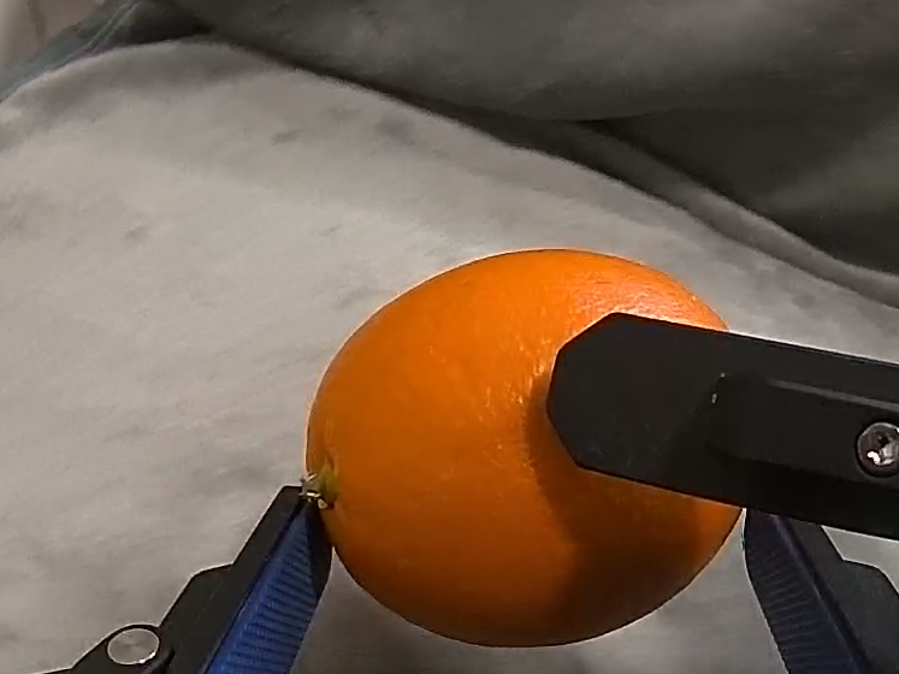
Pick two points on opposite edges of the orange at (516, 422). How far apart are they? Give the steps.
Real size ≈ 5.7 cm
Endpoints: (504, 255), (532, 644)
Apparent size = sqrt((532 - 504)^2 + (644 - 255)^2) = 390 px
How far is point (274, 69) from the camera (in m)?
0.273
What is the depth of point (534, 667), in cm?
15.6
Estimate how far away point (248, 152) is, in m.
0.235
